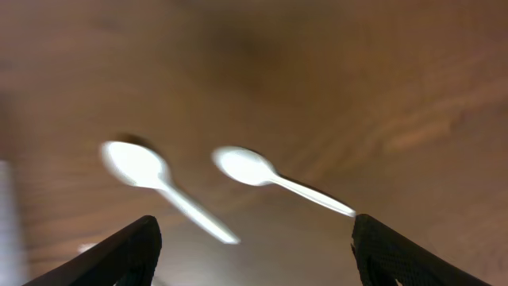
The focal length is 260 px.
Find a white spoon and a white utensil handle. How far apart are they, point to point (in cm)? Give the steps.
White spoon: at (240, 163), depth: about 29.9 cm
White utensil handle: at (187, 206), depth: about 28.9 cm
Offset across the image: about 7.6 cm
Depth offset = 29.9 - 28.9 = 1.0 cm
Straight-line distance = sqrt(offset across the image^2 + depth offset^2) = sqrt(7.6^2 + 1.0^2) = 7.7 cm
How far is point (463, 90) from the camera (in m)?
0.332
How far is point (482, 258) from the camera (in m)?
0.308
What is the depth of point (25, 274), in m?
0.269
